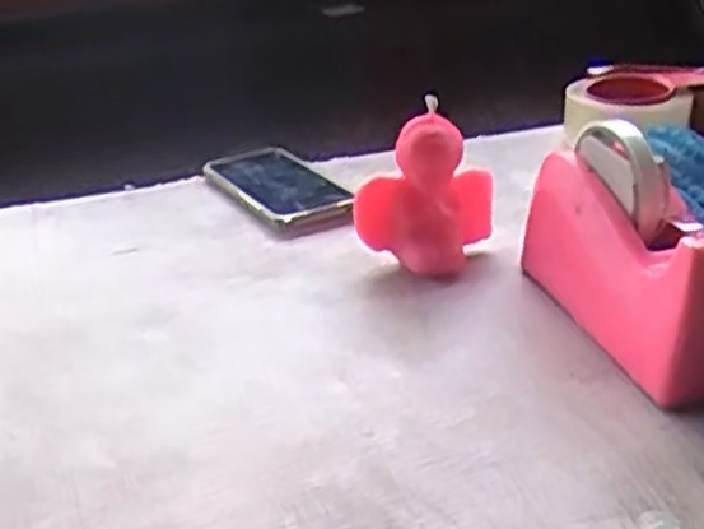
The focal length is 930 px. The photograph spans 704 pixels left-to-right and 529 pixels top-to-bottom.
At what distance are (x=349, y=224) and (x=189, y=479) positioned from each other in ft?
0.986

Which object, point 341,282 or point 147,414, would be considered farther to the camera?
point 341,282

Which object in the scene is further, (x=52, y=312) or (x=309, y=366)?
(x=52, y=312)

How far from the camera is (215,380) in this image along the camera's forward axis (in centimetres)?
54.5

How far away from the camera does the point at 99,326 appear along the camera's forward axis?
1.983 ft

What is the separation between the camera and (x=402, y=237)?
26.10 inches

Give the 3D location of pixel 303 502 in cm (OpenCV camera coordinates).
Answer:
(-2.3, 11.6, 45.3)

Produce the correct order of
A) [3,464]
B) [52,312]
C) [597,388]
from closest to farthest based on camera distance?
[3,464], [597,388], [52,312]

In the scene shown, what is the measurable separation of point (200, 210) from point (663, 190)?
1.252 feet

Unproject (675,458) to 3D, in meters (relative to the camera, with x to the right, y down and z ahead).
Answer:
(0.166, 0.099, 0.479)

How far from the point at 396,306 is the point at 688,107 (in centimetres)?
42.3

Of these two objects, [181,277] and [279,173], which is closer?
[181,277]

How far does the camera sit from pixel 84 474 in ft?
1.573

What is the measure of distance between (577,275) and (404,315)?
0.384 ft

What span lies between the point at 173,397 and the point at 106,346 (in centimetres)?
7.4

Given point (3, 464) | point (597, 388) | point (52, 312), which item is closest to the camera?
point (3, 464)

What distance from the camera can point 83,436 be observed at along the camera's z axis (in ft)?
1.670

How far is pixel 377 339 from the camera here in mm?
589

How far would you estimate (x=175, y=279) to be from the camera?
0.665m

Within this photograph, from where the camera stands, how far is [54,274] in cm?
68.3

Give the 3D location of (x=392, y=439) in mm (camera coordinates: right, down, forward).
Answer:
(21, 91, 490)

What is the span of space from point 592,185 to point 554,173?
0.033m

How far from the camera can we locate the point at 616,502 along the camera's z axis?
45.1 centimetres
